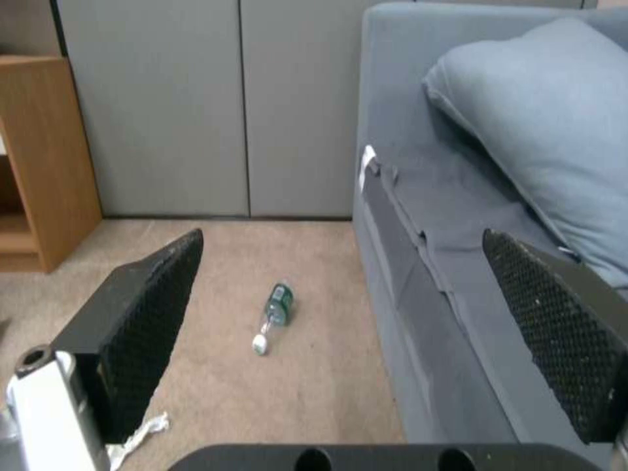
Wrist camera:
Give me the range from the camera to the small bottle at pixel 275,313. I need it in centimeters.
77.5 cm
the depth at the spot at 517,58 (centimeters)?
67.2 cm
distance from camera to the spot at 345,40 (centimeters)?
103.5 cm
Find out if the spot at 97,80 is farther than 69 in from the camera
no
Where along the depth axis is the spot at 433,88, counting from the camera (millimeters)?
864 mm
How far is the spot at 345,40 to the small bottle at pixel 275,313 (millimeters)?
698 mm
